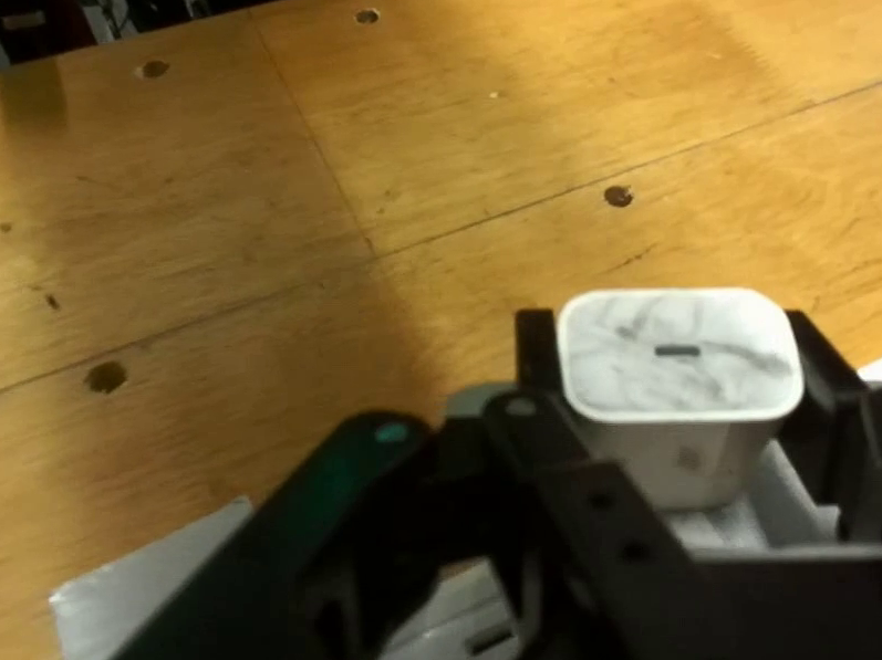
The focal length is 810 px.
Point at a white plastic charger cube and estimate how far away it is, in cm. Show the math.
Position in the image: (681, 360)
Opposite edges: (678, 289), (684, 509)
Apparent size = √((684 − 678)² + (509 − 289)²) = 220 px
Physical size ≈ 4.3 cm
Depth = focal length × physical size / apparent size = 810 × 4.3 / 220 = 15.8 cm
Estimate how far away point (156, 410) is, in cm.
21.6
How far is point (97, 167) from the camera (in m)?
0.277
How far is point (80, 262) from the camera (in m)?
0.250
